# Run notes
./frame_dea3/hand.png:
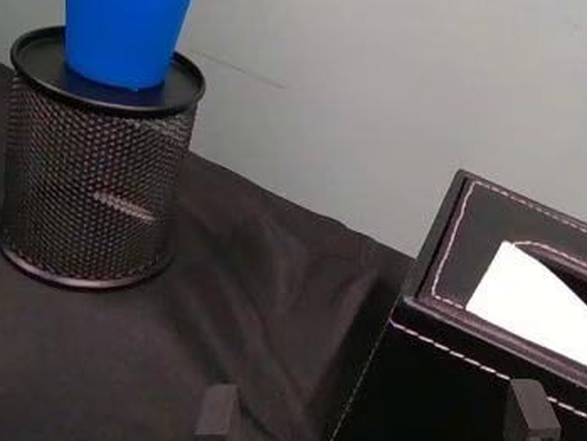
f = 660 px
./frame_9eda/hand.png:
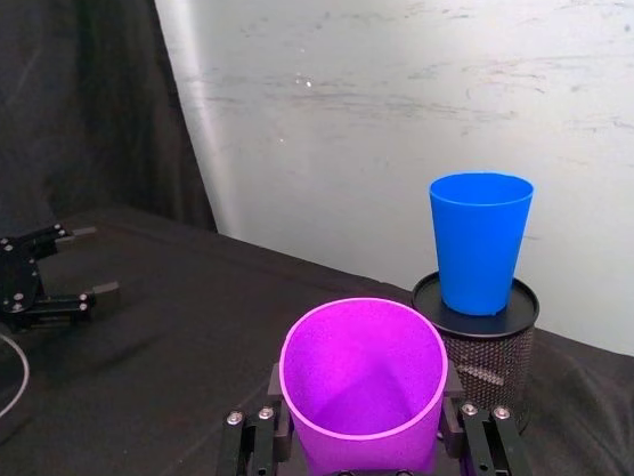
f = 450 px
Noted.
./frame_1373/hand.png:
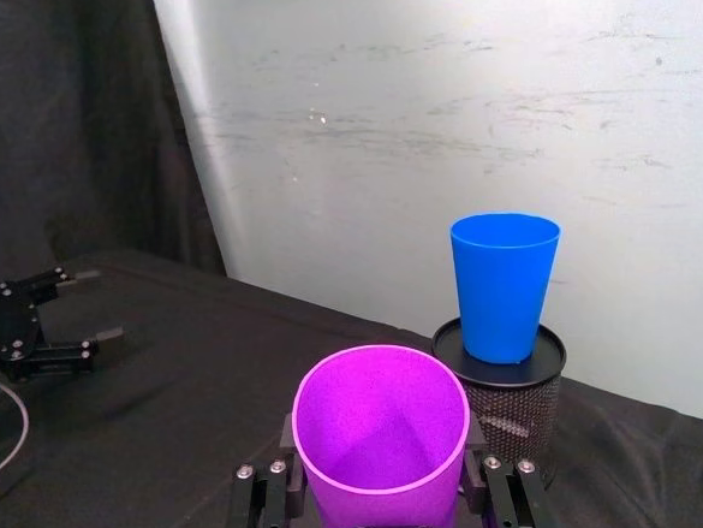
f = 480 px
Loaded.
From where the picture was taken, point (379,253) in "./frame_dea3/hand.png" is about forty-one centimetres away.
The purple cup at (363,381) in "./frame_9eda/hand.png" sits seventeen centimetres from the camera.
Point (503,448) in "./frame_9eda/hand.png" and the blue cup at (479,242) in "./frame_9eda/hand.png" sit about sixteen centimetres from each other.
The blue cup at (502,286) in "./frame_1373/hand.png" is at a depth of twenty-seven centimetres.
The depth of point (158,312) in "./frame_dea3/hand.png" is thirty-two centimetres.
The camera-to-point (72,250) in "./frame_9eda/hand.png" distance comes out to sixty-eight centimetres.
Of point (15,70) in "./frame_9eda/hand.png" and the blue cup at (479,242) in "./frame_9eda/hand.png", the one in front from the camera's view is the blue cup at (479,242) in "./frame_9eda/hand.png".
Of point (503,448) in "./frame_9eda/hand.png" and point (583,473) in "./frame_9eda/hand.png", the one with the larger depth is point (583,473) in "./frame_9eda/hand.png".
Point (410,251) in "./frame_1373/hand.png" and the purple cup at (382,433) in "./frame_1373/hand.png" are sixty-eight centimetres apart.
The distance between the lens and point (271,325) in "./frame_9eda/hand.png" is forty-seven centimetres.
